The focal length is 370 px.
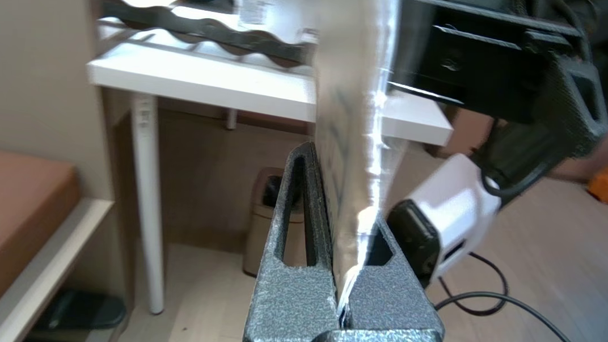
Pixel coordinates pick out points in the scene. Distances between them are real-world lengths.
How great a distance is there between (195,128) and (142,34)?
109.7 centimetres

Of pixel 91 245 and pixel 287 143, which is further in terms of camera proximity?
pixel 287 143

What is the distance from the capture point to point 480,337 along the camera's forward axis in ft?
3.761

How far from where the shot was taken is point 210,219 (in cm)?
130.5

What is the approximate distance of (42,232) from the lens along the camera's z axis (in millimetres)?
584

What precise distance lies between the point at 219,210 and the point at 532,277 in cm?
123.0

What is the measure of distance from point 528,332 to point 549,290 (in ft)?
0.954

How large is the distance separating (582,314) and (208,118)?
174.7 cm

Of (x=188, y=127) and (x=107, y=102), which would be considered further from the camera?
(x=188, y=127)

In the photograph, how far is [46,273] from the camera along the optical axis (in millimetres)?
562

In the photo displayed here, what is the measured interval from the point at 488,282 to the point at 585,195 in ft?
4.100

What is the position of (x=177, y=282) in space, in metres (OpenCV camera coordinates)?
(-0.372, 0.326, 1.062)

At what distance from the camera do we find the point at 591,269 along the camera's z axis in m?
1.600

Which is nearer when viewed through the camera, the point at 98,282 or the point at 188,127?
the point at 98,282

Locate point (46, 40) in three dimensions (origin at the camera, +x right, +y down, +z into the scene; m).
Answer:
(-0.394, -0.200, 0.539)

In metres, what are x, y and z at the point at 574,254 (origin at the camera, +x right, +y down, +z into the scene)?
(1.178, 0.363, 1.653)

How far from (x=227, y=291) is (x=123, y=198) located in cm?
46.5

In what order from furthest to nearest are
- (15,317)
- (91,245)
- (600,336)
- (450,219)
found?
(600,336) → (91,245) → (15,317) → (450,219)

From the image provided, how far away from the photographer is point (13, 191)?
1.856 ft

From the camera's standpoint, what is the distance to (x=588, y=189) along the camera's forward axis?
7.291 ft

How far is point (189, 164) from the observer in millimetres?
1522

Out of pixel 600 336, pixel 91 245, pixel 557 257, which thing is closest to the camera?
pixel 91 245

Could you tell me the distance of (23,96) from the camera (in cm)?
59.0
